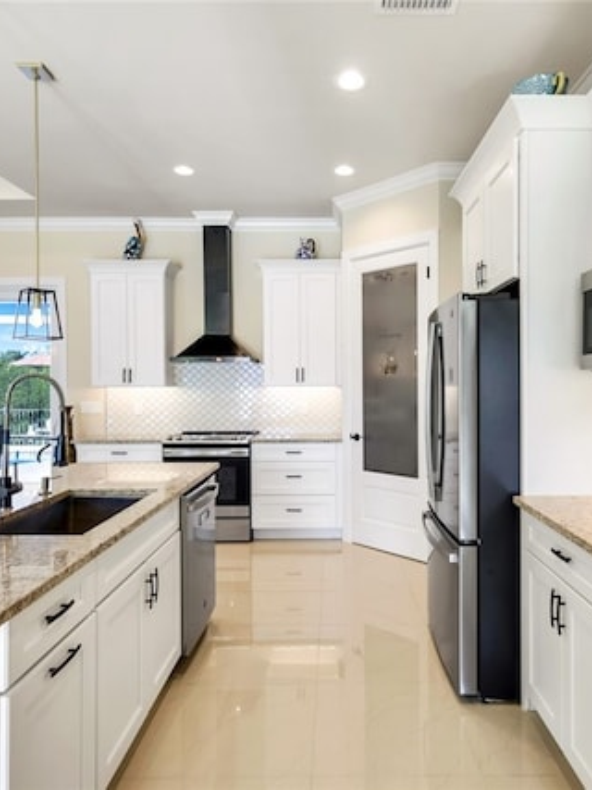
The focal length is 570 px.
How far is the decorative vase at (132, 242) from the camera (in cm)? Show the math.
Edges: (139, 220), (131, 260)
Real span ≈ 38.9 cm
Span in pixels = sqrt((139 - 131)^2 + (260 - 220)^2) = 41 px
Depth = focal length * real span / span in pixels = 570 * 38.9 / 41 = 540.8 cm
